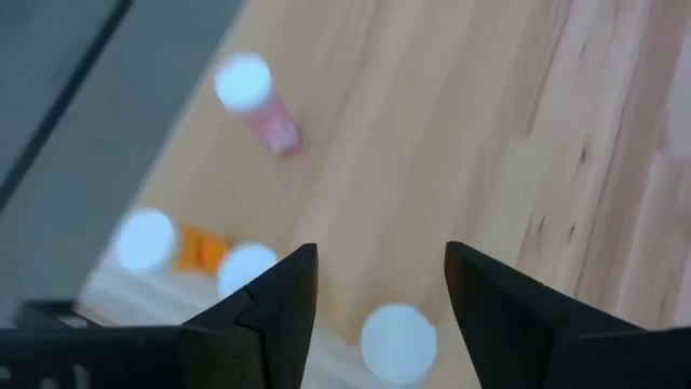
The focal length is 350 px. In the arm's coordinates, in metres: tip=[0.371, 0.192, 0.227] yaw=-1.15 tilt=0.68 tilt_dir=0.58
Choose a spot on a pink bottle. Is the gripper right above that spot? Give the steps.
Pink bottle: pixel (245, 92)
Going straight down, the gripper lands at: (387, 281)
Offset right in the picture ~ -0.059 m
Offset up in the picture ~ 0.077 m
Picture right, in the arm's axes = (cos(yaw), sin(yaw)) = (cos(-1.15), sin(-1.15)) = (0.408, -0.913)
Picture up, in the arm's axes = (-sin(yaw), cos(yaw)) = (0.913, 0.408)
Move = offset right * picture right + offset up * picture up = -0.059 * (0.408, -0.913) + 0.077 * (0.913, 0.408) = (0.046, 0.085) m
New position = tip + move = (0.371, 0.192) + (0.046, 0.085) = (0.417, 0.277) m
Length of the move = sqrt(0.046**2 + 0.085**2) = 0.097 m
Lined up (within 0.02 m)? 0.097 >= 0.02, so no
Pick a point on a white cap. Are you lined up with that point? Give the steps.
White cap: pixel (400, 334)
Going straight down, the gripper lands at: (387, 281)
Offset right in the picture ~ 0.005 m
Offset up in the picture ~ -0.023 m
Picture right, in the arm's axes = (cos(yaw), sin(yaw)) = (cos(-1.15), sin(-1.15)) = (0.408, -0.913)
Picture up, in the arm's axes = (-sin(yaw), cos(yaw)) = (0.913, 0.408)
Move = offset right * picture right + offset up * picture up = 0.005 * (0.408, -0.913) + (-0.023) * (0.913, 0.408) = (-0.019, -0.014) m
New position = tip + move = (0.371, 0.192) + (-0.019, -0.014) = (0.352, 0.178) m
Length of the move = sqrt((-0.019)**2 + (-0.014)**2) = 0.024 m
Lined up (within 0.02 m)? 0.024 >= 0.02, so no
